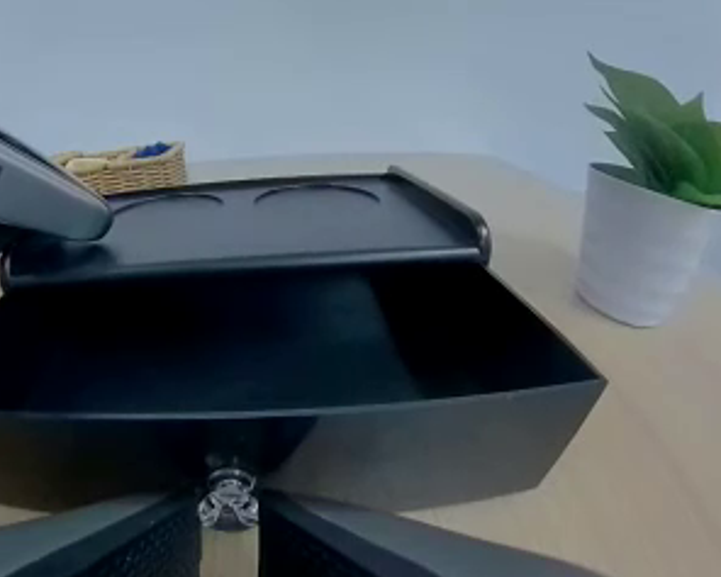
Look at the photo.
What distance is there between the spot at 188,91 and the spot at 517,213 in centimetres? -> 69.2cm
Which sits in front relative to the camera, the spot at 188,91 or the spot at 515,132? -> The spot at 188,91
How far is the spot at 3,15 from me, looking through this camera in centimetres? -> 48.1cm
